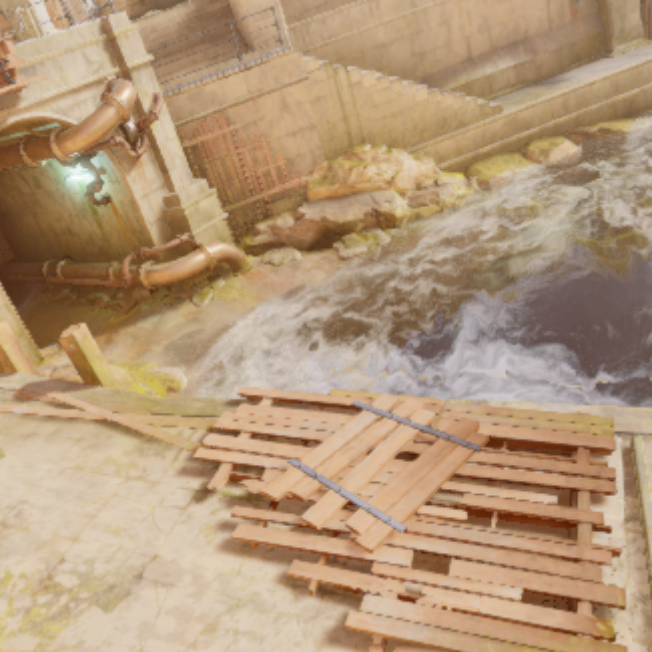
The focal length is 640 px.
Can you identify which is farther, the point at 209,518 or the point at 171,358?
the point at 171,358

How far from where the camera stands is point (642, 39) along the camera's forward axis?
22459 millimetres

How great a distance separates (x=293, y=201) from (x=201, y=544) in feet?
41.6

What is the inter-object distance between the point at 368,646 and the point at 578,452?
3713 mm

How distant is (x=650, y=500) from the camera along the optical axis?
23.5ft

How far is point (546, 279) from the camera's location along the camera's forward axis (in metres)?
14.1

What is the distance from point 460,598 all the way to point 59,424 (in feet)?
22.6

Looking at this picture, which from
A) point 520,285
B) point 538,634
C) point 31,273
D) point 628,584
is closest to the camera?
point 538,634

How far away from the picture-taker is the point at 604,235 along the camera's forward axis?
15.0 meters

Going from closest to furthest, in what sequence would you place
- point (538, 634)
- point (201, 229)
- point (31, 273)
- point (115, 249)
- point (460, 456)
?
point (538, 634)
point (460, 456)
point (201, 229)
point (115, 249)
point (31, 273)

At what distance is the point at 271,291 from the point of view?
16.6m

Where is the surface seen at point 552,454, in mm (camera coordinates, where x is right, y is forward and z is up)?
(2866, 8173, -1678)

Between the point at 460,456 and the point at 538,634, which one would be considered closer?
the point at 538,634

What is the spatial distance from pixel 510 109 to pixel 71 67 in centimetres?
1216

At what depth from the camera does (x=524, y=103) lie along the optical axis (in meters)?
20.2

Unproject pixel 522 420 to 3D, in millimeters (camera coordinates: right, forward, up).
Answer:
(2593, 8583, -1303)

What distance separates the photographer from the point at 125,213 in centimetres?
1682

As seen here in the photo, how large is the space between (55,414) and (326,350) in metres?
6.14

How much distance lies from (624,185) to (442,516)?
13230 mm

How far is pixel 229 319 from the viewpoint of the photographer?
15.9 metres

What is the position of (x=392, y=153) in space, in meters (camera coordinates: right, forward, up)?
(1.77, 18.76, 4.63)

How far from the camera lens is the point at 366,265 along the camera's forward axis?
671 inches

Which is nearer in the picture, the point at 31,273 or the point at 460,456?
the point at 460,456
